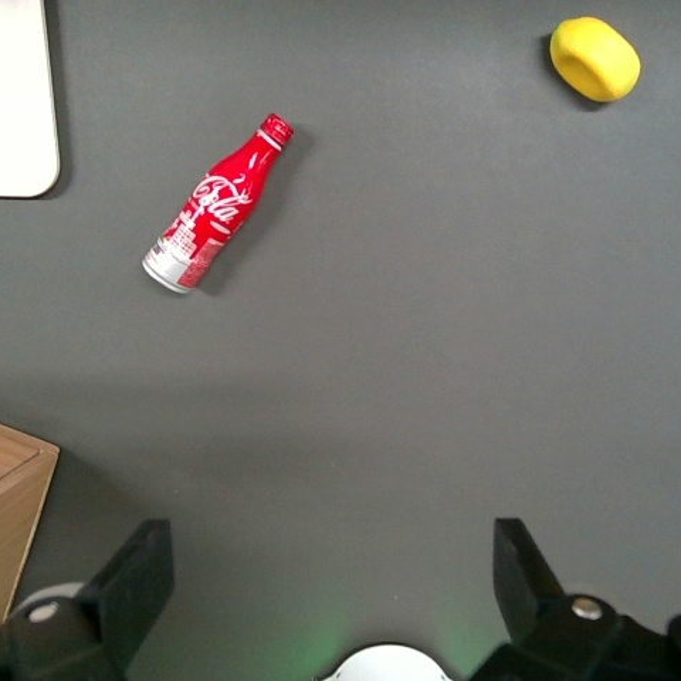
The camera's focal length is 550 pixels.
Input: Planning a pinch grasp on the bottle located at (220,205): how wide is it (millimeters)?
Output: 49 mm.
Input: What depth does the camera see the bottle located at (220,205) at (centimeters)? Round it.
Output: 49 cm.
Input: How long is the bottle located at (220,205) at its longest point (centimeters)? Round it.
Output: 18 cm.
